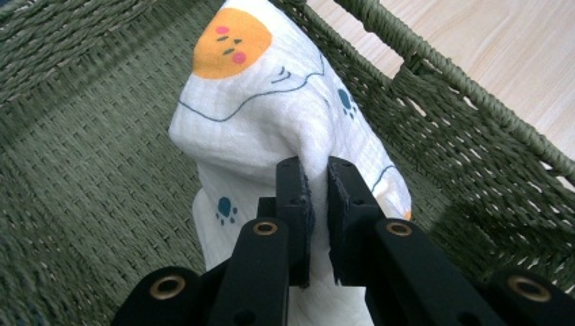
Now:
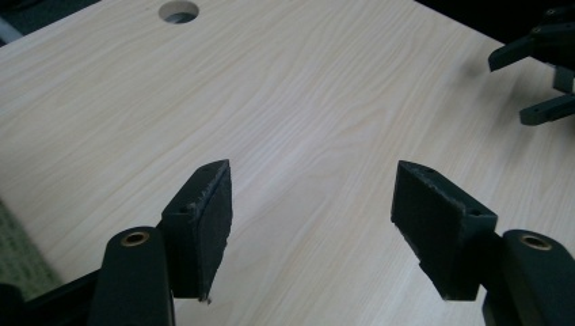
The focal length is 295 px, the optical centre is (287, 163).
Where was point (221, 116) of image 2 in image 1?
out of view
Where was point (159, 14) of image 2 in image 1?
out of view
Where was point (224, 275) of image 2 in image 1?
hidden
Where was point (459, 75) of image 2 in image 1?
out of view
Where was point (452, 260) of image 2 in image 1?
on the gripper
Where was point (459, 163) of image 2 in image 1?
out of view
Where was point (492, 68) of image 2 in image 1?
out of view
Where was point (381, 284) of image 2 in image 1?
[557, 83]
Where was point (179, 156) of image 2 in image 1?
out of view
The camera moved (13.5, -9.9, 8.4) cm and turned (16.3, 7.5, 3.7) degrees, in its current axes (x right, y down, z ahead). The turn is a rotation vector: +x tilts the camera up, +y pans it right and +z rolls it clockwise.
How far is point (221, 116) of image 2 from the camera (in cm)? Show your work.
Same point in image 1: out of view, so can't triangulate
Depth by eye ≈ 29.5 cm
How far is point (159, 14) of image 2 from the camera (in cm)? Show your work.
Same point in image 1: out of view, so can't triangulate
Depth by eye ≈ 36.7 cm
